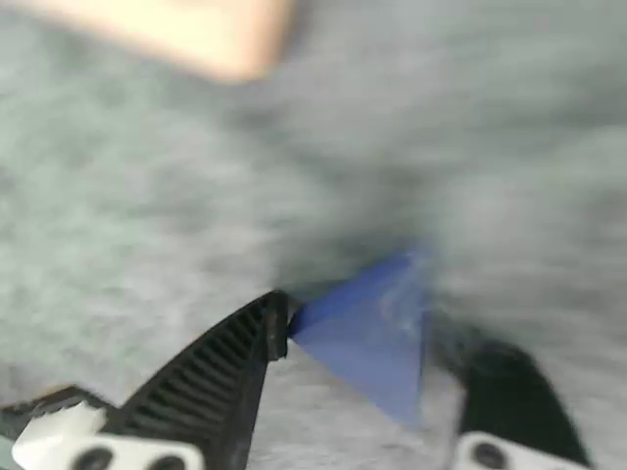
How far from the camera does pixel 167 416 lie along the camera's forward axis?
8.3 centimetres

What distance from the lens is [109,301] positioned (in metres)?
0.133

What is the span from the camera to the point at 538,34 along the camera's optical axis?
0.210ft

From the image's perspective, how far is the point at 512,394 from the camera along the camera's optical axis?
91 mm

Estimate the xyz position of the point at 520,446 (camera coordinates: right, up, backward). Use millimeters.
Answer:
(34, -37, -76)

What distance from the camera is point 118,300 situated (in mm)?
131

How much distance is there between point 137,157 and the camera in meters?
0.095

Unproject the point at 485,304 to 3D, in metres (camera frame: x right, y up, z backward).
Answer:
(0.036, -0.015, -0.099)

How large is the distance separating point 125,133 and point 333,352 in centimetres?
7.2

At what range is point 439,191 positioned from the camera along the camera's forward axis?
8.3 cm

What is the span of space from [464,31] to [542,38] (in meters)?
0.011

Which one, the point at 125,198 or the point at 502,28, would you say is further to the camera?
the point at 125,198

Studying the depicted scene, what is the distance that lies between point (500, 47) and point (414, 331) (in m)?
0.067

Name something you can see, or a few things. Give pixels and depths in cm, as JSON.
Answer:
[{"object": "flat blue triangle", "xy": [377, 343], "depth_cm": 11.3}]

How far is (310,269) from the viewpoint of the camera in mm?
104

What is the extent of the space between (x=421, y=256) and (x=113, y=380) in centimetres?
13.2

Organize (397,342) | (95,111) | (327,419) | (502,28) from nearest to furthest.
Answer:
1. (502,28)
2. (95,111)
3. (397,342)
4. (327,419)

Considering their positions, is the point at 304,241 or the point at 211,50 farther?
the point at 304,241
